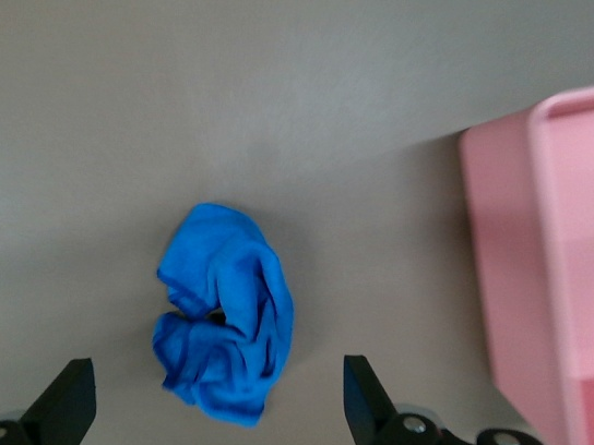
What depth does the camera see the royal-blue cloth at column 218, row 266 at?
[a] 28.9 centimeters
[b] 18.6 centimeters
a
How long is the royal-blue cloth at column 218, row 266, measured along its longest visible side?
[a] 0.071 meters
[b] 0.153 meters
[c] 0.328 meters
b
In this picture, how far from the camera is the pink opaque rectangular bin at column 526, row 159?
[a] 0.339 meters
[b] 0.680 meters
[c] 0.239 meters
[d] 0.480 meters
c
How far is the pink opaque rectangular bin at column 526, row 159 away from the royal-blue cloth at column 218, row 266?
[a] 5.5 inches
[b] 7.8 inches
b
